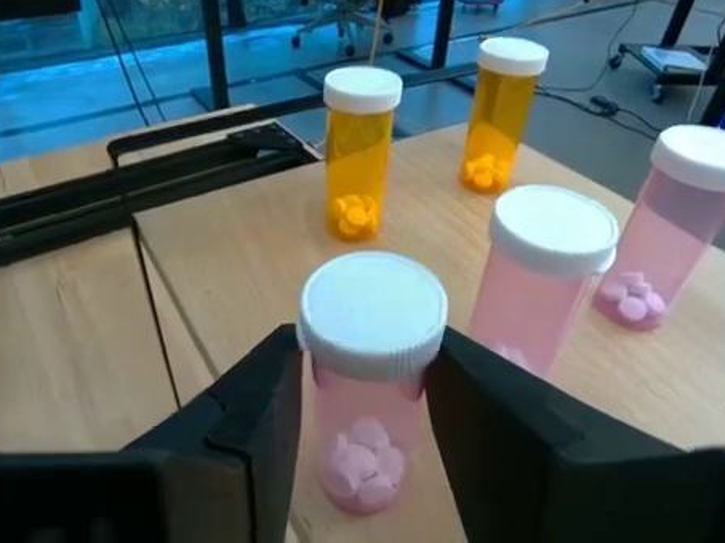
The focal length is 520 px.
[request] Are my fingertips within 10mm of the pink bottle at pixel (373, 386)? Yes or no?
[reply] No
